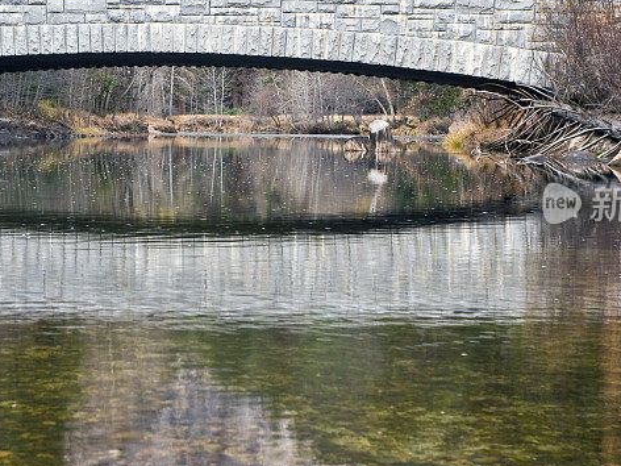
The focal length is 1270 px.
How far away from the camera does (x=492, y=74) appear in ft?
67.4

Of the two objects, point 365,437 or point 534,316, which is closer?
point 365,437

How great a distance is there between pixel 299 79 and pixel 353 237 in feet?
165

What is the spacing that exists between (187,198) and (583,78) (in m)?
8.05

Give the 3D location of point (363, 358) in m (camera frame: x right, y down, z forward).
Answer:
(0.23, 0.54, 5.43)

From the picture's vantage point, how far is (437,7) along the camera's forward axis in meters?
20.1

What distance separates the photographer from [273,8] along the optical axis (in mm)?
20123

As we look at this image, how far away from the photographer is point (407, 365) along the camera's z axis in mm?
5312

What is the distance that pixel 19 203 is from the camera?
538 inches

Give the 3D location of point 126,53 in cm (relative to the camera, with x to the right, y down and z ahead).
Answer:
(-298, -292, 2056)

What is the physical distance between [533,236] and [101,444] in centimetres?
666

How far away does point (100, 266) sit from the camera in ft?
27.5

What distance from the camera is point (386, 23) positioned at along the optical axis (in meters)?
20.2

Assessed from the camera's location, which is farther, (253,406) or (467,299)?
(467,299)

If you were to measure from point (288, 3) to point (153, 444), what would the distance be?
16.6m

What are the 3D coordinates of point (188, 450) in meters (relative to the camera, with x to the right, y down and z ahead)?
(-0.38, 0.69, 4.03)

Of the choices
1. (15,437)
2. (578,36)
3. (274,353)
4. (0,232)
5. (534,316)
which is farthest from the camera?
(578,36)

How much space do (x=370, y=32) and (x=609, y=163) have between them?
432 cm

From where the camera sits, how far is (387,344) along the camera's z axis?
5.76 meters

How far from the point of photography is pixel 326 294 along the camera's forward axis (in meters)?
7.25

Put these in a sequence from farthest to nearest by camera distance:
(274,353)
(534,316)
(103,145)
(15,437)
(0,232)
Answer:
(103,145)
(0,232)
(534,316)
(274,353)
(15,437)

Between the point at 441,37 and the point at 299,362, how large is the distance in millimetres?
15502

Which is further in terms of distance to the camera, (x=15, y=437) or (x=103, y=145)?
(x=103, y=145)
